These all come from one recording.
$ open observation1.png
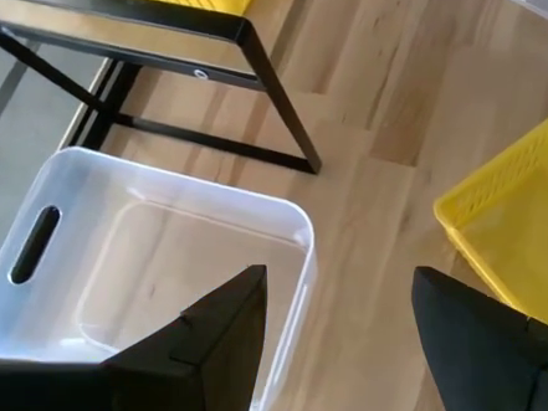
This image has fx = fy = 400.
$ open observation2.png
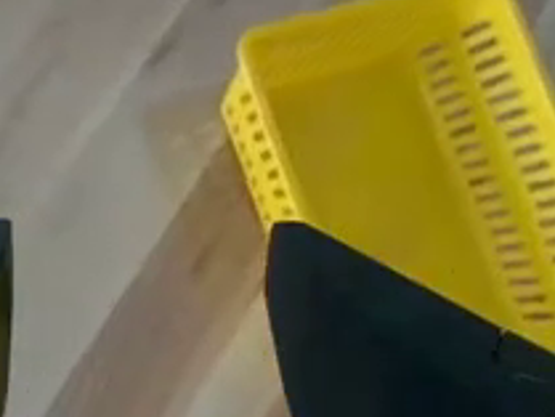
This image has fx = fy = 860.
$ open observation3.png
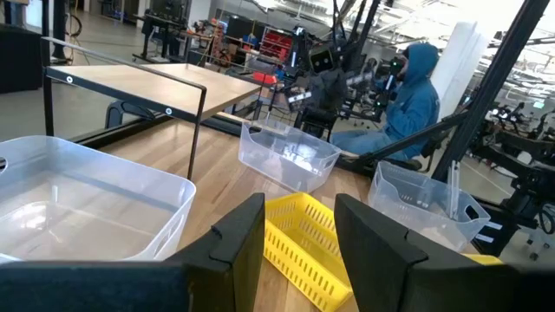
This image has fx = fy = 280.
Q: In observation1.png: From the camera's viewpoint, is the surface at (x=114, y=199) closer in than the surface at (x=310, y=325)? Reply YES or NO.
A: NO.
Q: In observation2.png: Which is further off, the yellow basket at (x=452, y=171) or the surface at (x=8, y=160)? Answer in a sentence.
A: Of the pair the yellow basket at (x=452, y=171) and the surface at (x=8, y=160), the one farther out is the yellow basket at (x=452, y=171).
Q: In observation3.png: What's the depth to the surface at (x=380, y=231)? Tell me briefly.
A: The surface at (x=380, y=231) is at a depth of 0.074 metres.
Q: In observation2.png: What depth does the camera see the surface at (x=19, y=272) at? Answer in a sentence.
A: The distance between the camera and the surface at (x=19, y=272) comes out to 0.309 metres.
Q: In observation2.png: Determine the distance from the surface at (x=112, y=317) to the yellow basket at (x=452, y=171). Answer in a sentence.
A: Taking depth into account, the surface at (x=112, y=317) and the yellow basket at (x=452, y=171) are 0.158 metres apart.
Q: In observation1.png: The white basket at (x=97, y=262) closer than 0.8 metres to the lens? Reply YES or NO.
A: YES.
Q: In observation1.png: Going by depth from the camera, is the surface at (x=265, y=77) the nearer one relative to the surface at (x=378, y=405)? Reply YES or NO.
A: YES.
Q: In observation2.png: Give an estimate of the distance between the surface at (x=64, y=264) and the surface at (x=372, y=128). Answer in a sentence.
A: The Euclidean distance from the surface at (x=64, y=264) to the surface at (x=372, y=128) measures 0.141 metres.
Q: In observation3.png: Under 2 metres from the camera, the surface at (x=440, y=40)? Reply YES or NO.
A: NO.
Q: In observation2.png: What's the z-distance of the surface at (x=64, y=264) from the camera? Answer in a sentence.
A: The camera is separated from the surface at (x=64, y=264) by 0.317 metres.
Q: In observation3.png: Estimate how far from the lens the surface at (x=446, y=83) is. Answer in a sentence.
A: The distance between the lens and the surface at (x=446, y=83) is 3.281 metres.
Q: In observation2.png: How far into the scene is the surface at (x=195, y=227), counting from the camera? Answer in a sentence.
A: The image puts the surface at (x=195, y=227) at a depth of 0.340 metres.
